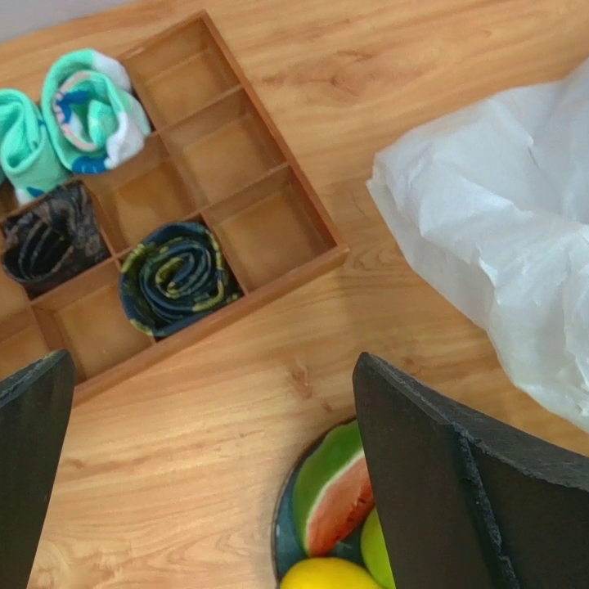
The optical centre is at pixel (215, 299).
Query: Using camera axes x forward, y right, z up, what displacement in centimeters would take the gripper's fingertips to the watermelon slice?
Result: (23.2, 8.6, -12.7)
